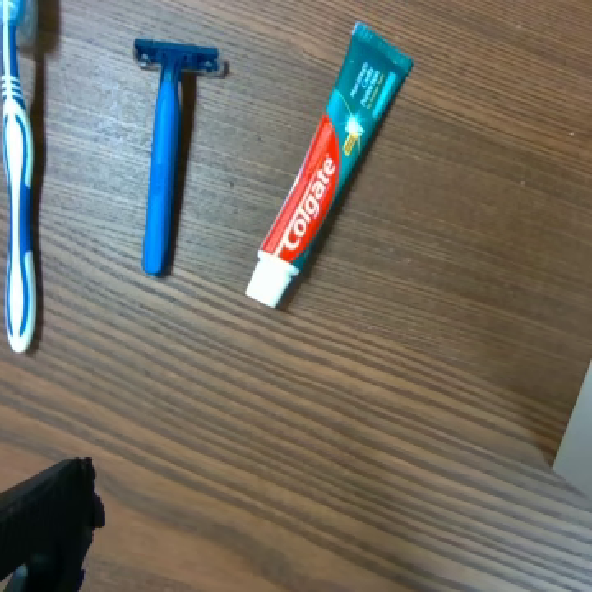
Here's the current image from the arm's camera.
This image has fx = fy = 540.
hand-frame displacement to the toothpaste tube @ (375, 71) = 0.4 inches right; 2.2 inches up; 8.4 inches forward.
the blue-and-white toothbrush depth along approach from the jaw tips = 6.4 inches.
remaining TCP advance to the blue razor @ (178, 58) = 8.3 inches.
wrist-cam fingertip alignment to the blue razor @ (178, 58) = 3.4 inches left; 2.5 inches up.
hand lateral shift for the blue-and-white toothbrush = 6.4 inches left.
